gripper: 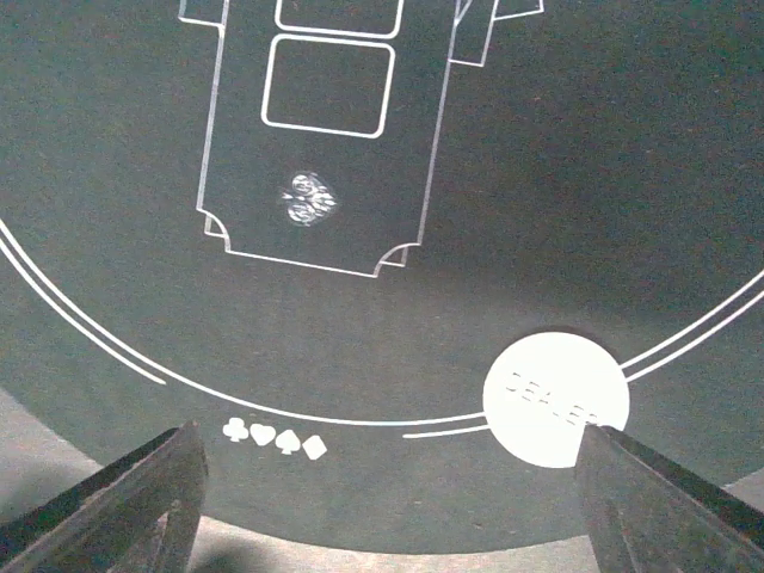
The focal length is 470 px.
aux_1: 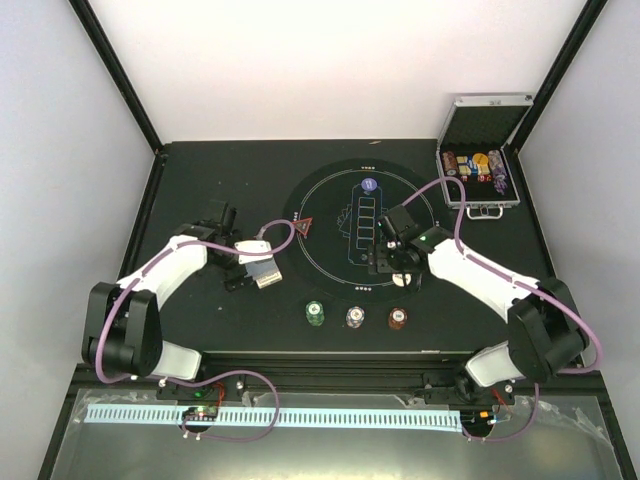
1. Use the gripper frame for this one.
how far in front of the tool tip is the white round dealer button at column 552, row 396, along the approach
2 in
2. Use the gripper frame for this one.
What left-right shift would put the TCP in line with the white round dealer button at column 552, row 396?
2 in to the right
